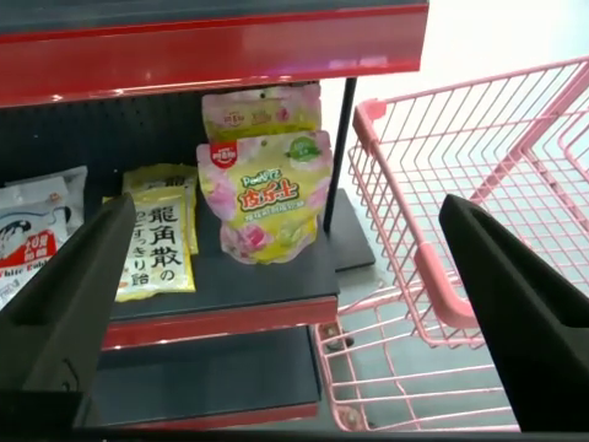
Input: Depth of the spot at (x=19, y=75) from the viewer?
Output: 22.1 cm, roughly.
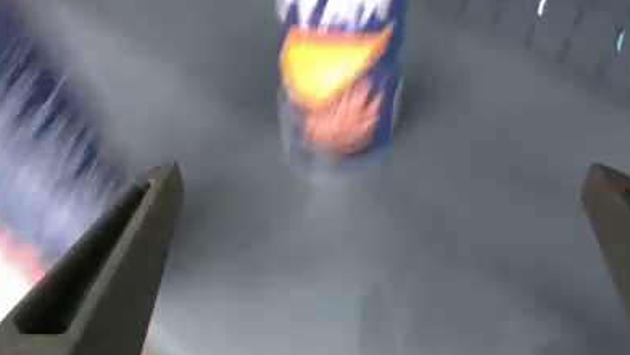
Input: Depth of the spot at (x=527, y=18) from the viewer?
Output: 33.9 cm, roughly.
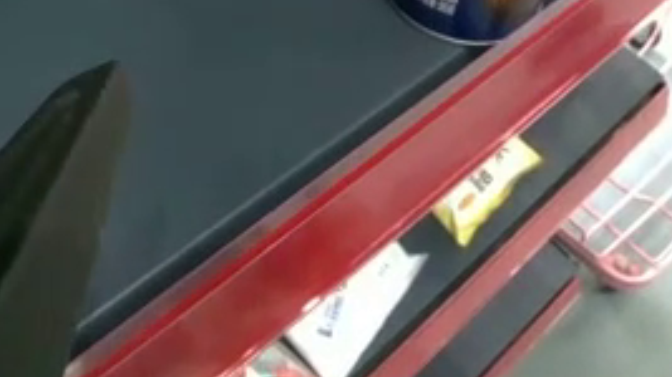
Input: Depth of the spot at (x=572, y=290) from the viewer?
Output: 121.0 cm, roughly.
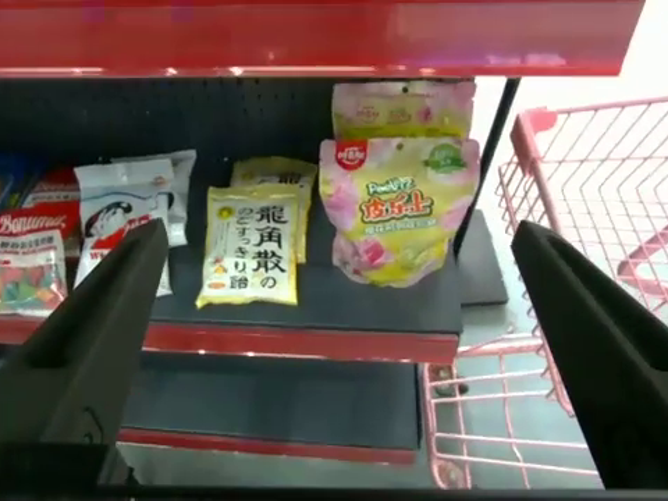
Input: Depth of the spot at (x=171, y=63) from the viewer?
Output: 24.0 cm, roughly.
